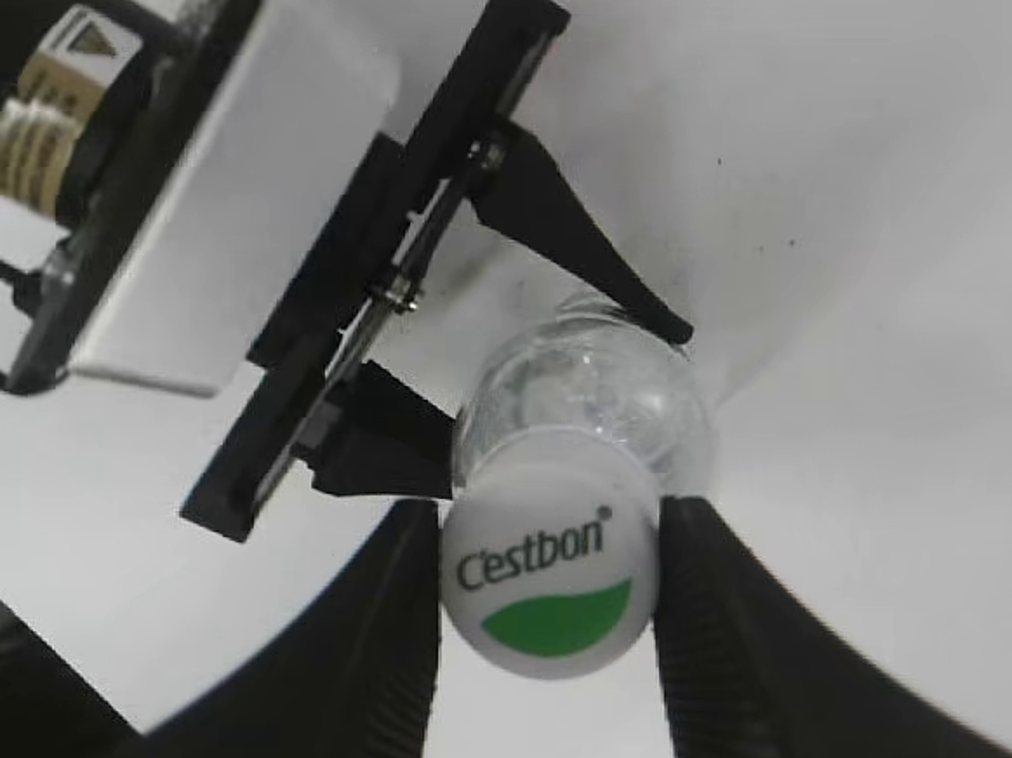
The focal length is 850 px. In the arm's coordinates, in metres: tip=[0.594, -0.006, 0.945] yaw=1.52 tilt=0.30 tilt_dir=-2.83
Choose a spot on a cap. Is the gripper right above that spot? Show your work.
Cap: at (548, 579)
Going straight down, the gripper lands at: (552, 564)
Error right in the picture ≈ 0.000 m
Error up in the picture ≈ 0.001 m
Picture right, in the arm's axes = (cos(yaw), sin(yaw)) = (cos(1.52), sin(1.52)) = (0.051, 0.999)
Picture up, in the arm's axes = (-sin(yaw), cos(yaw)) = (-0.999, 0.051)
Move = error right * picture right + error up * picture up = 0.000 * (0.051, 0.999) + 0.001 * (-0.999, 0.051) = (-0.001, 0.000) m
Target = tip + move = (0.594, -0.006) + (-0.001, 0.000) = (0.593, -0.006) m
Distance to move = sqrt((-0.001)^2 + 0.000^2) = 0.001 m
Lined up (within 0.02 m)? 0.001 < 0.02, so yes
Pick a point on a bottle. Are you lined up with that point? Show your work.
Bottle: at (600, 392)
Going straight down, the gripper lands at: (552, 564)
Error right in the picture ≈ 0.005 m
Error up in the picture ≈ 0.019 m
Picture right, in the arm's axes = (cos(yaw), sin(yaw)) = (cos(1.52), sin(1.52)) = (0.051, 0.999)
Picture up, in the arm's axes = (-sin(yaw), cos(yaw)) = (-0.999, 0.051)
Move = error right * picture right + error up * picture up = 0.005 * (0.051, 0.999) + 0.019 * (-0.999, 0.051) = (-0.019, 0.006) m
Target = tip + move = (0.594, -0.006) + (-0.019, 0.006) = (0.575, 0.000) m
Distance to move = sqrt((-0.019)^2 + 0.006^2) = 0.01992 m
Lined up (within 0.02 m)? 0.01992 < 0.02, so yes
